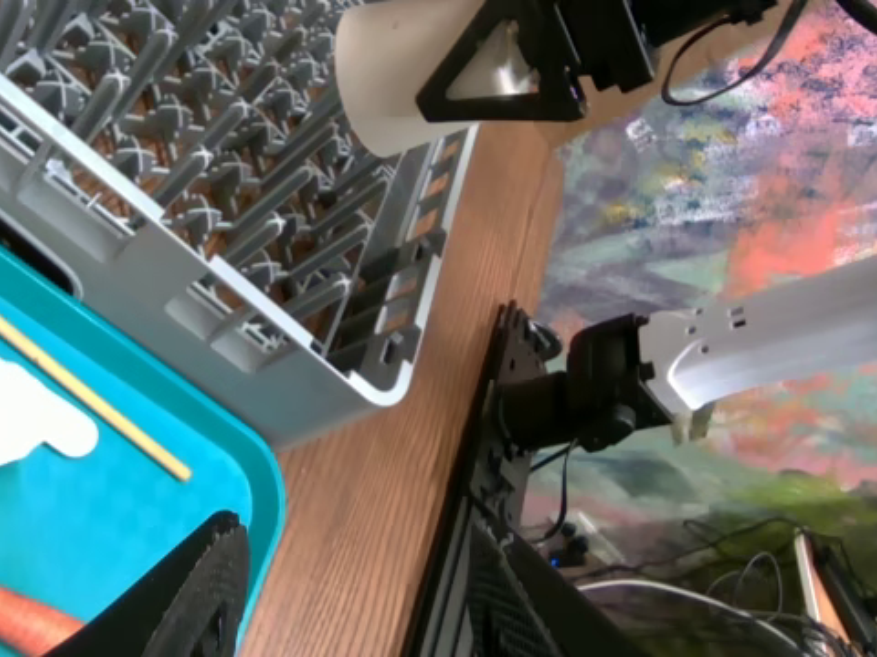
[request] The orange carrot: offset from the fingertips, in the hand frame in millimetres?
[reply] 144 millimetres left, 151 millimetres down and 100 millimetres forward
